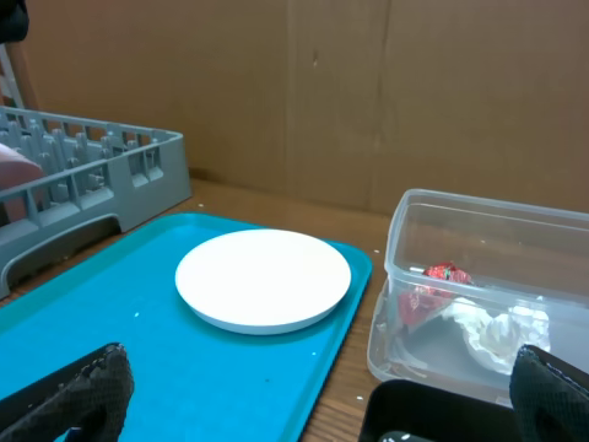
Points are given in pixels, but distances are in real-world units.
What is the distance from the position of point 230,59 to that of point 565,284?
0.56m

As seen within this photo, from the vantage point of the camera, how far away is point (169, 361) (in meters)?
0.34

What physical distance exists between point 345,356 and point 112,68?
67.7cm

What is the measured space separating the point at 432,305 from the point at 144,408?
0.23 meters

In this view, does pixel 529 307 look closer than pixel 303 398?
Yes

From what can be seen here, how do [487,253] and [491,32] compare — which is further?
[491,32]

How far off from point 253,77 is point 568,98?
0.44 meters

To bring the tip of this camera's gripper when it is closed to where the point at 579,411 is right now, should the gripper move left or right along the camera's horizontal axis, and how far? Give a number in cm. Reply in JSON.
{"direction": "right", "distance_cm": 4.5}

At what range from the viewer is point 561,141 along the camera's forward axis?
492mm

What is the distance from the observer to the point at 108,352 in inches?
3.54

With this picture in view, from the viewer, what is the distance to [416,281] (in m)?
0.29

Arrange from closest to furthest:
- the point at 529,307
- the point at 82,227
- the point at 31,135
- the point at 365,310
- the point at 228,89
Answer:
the point at 529,307 < the point at 365,310 < the point at 82,227 < the point at 228,89 < the point at 31,135

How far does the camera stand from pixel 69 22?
0.75 meters

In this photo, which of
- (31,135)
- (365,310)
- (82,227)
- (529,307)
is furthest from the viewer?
(31,135)

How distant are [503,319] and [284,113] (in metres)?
0.46

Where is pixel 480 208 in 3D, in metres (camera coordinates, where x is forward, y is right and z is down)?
(0.414, 0.199, -0.014)

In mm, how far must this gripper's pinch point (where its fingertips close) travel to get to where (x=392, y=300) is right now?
224

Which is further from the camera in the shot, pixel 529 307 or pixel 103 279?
pixel 103 279

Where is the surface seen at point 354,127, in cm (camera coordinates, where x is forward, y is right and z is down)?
(59.7, 9.1, -14.2)

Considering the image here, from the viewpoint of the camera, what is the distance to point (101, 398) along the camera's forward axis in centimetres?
8.5

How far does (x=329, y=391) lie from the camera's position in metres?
0.32

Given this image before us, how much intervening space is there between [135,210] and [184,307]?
0.23 meters

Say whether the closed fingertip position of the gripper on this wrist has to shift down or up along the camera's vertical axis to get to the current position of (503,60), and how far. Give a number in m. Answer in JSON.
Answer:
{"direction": "up", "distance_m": 0.237}

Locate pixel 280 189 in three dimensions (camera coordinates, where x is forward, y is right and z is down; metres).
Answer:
(0.694, -0.023, -0.054)

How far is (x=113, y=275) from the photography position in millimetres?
457

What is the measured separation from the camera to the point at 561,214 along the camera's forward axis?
38.7 centimetres

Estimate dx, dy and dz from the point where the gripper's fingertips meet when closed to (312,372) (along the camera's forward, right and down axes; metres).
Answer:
(0.237, 0.010, 0.092)
